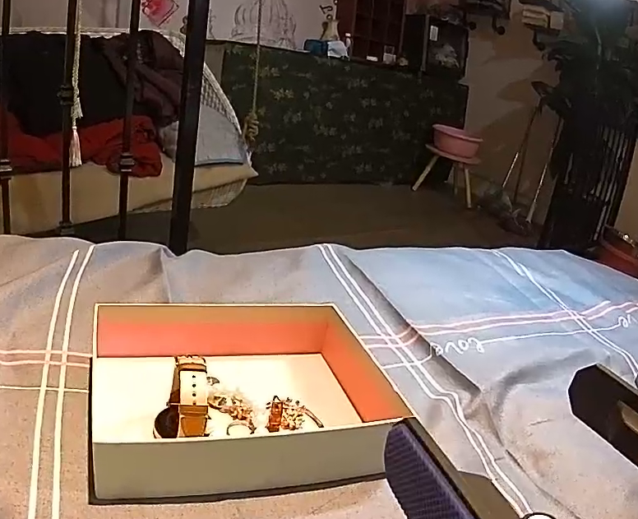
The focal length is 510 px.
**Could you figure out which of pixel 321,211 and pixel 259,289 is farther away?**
Pixel 321,211 lies farther out.

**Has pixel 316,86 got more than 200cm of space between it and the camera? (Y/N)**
Y

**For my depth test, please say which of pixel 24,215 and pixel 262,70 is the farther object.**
Pixel 262,70 is farther.

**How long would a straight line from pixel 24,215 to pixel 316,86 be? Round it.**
It's about 184cm.

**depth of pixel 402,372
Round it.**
It's about 44cm away.

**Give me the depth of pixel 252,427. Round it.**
Roughly 34cm from the viewpoint.

